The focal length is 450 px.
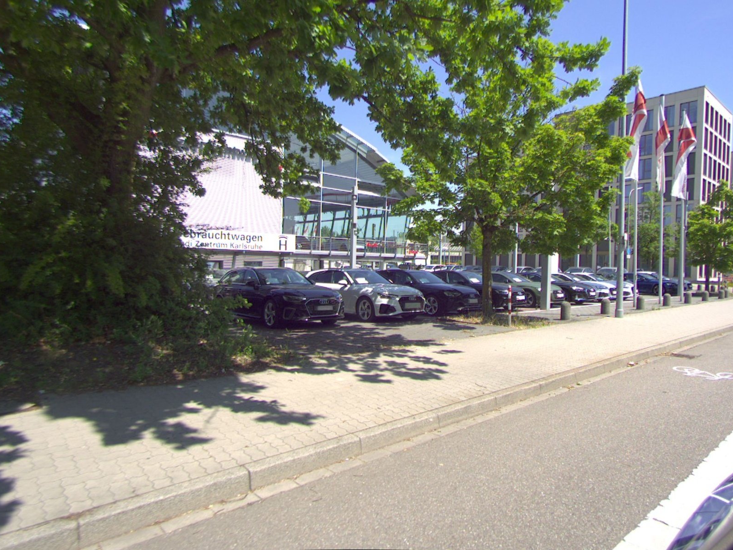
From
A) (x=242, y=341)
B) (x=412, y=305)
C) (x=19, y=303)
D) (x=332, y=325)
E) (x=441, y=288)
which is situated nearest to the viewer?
(x=19, y=303)

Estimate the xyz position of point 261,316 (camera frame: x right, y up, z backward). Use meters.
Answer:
(-2.45, -0.93, -10.60)

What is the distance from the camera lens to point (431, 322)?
11194 mm

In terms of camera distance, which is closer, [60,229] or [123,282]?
[60,229]

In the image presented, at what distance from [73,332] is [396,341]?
4.87 meters

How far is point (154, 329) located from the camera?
5912 mm

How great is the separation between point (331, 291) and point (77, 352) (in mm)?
5972

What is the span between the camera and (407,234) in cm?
1247

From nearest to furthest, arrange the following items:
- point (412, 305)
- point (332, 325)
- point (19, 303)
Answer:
point (19, 303) < point (332, 325) < point (412, 305)

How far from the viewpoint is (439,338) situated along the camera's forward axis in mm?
8531

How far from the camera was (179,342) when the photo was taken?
5.72 meters

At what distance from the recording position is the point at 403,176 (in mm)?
12279

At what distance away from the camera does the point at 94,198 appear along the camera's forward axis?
573cm

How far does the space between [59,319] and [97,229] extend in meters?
1.14

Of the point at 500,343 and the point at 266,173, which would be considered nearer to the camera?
the point at 500,343

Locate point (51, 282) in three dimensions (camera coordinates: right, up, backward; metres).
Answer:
(-3.65, -0.08, -5.21)

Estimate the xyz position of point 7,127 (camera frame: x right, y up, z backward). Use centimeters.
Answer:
(-476, 188, -592)

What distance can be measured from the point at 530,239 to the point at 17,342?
11.9 meters

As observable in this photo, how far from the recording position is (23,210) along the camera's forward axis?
17.7 ft

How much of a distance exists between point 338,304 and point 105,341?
5663mm

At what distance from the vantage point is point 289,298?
33.1 feet

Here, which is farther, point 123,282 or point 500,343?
point 500,343

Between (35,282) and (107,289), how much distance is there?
105 centimetres
